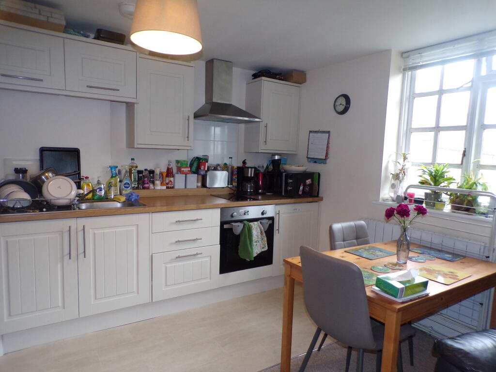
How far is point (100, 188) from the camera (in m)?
2.886
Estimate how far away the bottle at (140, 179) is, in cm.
319.2
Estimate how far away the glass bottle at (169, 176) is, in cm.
327.0
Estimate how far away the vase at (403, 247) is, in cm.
197.6
